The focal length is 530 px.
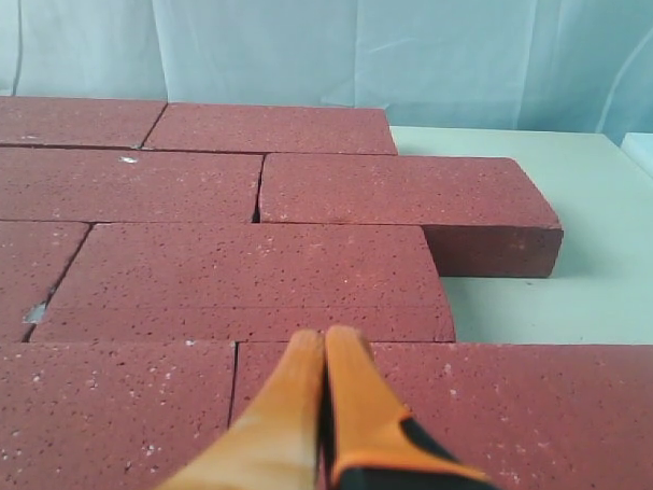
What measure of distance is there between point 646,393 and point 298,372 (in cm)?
25.9

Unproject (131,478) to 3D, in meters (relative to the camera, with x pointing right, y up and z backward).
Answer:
(-0.083, -0.099, -0.231)

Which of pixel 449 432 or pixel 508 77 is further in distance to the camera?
pixel 508 77

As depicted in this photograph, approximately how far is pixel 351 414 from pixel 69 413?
220mm

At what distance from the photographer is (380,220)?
0.403m

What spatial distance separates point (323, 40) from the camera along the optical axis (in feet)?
2.196

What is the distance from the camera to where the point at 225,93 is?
71.5 centimetres

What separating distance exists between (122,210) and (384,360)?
0.234 m

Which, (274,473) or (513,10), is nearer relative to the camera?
(274,473)

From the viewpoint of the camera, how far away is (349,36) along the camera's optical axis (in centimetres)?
66.6

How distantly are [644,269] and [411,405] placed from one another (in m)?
0.295

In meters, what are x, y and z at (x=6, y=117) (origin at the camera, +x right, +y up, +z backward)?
(-0.319, 0.127, -0.533)

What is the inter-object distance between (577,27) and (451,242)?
423mm

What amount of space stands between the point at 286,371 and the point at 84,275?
0.929 feet

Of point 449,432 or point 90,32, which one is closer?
point 449,432

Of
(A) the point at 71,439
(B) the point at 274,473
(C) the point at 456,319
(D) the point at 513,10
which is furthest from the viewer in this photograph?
(D) the point at 513,10

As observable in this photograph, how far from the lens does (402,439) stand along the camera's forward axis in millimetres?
76

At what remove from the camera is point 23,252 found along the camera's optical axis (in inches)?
13.92

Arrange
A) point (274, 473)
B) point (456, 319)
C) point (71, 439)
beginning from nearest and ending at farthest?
1. point (274, 473)
2. point (71, 439)
3. point (456, 319)

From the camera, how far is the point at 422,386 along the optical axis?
10.98 inches

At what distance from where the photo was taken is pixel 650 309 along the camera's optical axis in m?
0.410

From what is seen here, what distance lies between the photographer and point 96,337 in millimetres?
296

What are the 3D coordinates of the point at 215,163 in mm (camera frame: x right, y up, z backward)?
(-99, 73, -472)
